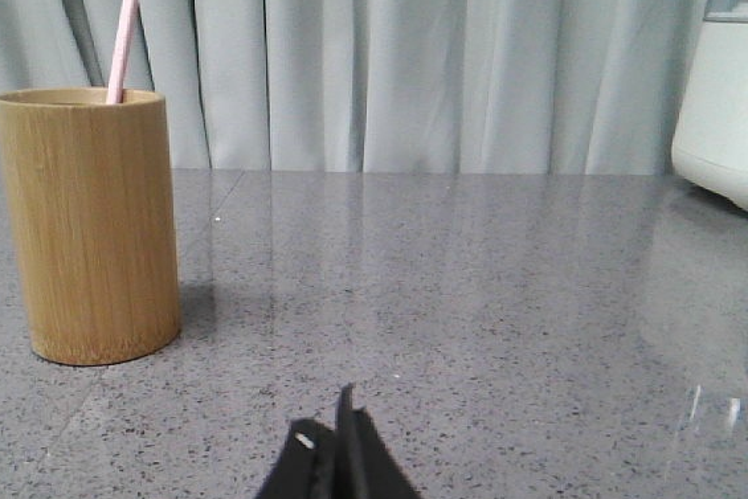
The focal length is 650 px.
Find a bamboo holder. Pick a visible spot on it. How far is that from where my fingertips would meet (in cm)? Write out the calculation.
Where the fingertips would meet: pixel (336, 466), depth ≈ 11.7 cm
Bamboo holder: pixel (84, 160), depth ≈ 29.8 cm
Forward = object depth − fingertip depth = 29.8 − 11.7 = 18.1 cm
Right of the fingertips ≈ -11.0 cm
Down from the fingertips ≈ -9.0 cm
Straight-line distance = √(forward² + right² + down²) = √(18.1² + (-11.0)² + (-9.0)²) = 23.0 cm
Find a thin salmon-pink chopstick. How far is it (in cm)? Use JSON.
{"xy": [129, 28], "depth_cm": 35.7}
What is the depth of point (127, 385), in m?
0.32
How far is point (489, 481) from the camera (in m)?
0.26
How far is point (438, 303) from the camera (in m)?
0.42
